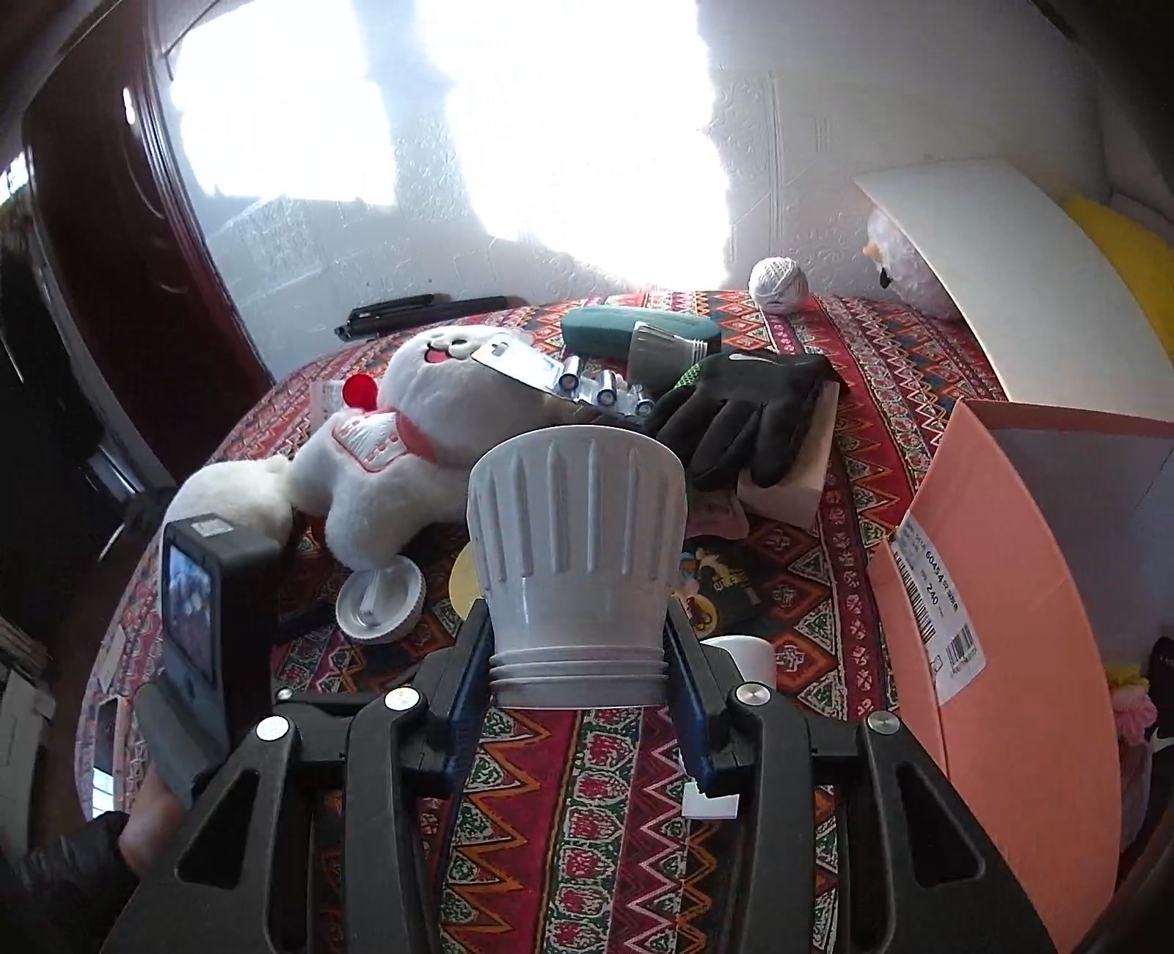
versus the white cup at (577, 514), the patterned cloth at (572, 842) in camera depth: farther
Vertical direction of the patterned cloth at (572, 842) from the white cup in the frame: down
